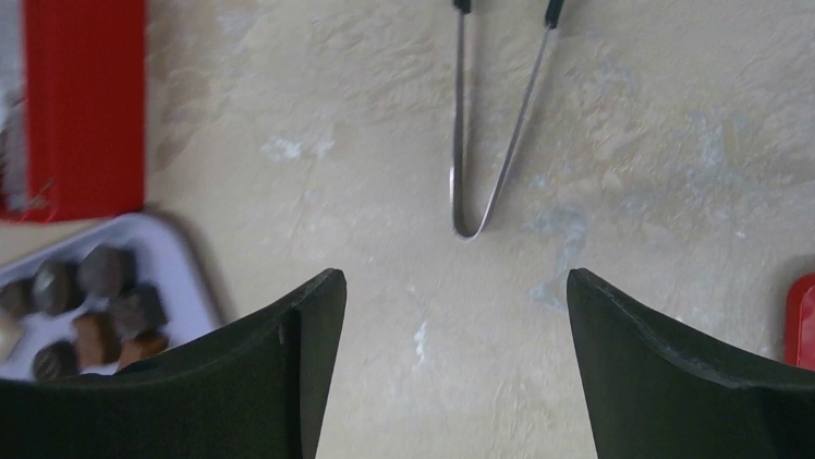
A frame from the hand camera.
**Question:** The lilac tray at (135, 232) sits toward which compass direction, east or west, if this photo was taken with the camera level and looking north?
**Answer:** West.

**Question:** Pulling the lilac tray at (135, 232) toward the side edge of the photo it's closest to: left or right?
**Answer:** Left.

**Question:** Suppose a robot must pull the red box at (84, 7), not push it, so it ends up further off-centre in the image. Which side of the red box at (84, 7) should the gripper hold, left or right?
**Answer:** Left.

